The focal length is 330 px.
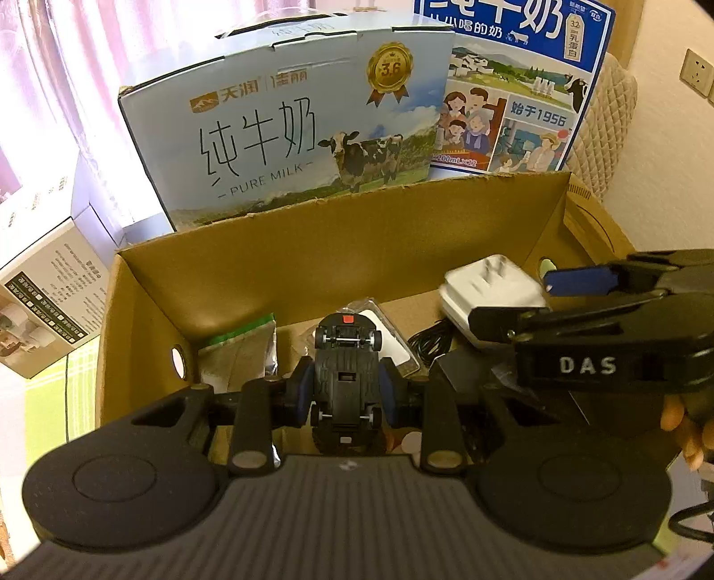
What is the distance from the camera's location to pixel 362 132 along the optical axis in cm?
26.3

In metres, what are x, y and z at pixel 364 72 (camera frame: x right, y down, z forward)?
(0.012, -0.161, 0.216)

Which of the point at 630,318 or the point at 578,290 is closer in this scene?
the point at 630,318

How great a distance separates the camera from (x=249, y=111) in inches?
7.75

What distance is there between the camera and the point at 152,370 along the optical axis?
164mm

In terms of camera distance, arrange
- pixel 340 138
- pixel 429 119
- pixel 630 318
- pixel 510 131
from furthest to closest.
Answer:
pixel 510 131 → pixel 429 119 → pixel 340 138 → pixel 630 318

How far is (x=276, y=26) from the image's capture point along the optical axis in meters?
0.20

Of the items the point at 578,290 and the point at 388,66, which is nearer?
the point at 578,290

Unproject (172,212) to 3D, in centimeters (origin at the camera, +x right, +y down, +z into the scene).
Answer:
(-13.3, -5.4, 22.2)

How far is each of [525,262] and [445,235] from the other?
0.424 ft

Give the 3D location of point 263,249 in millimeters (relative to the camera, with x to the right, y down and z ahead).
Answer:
(-50, -21, 194)

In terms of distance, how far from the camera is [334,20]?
0.20 metres

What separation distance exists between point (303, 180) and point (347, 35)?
12.6 centimetres

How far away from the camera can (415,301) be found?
28.7 centimetres

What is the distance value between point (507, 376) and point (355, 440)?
12.7cm

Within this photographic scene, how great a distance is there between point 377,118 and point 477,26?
0.16 metres

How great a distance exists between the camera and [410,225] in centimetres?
21.2

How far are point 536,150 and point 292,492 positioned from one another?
0.44m

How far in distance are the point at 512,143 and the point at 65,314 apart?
0.52m

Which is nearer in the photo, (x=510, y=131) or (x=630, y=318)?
(x=630, y=318)

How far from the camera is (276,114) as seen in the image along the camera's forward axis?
210 millimetres

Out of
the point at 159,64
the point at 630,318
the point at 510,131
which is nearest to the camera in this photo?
the point at 630,318

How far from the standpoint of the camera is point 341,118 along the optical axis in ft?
0.79
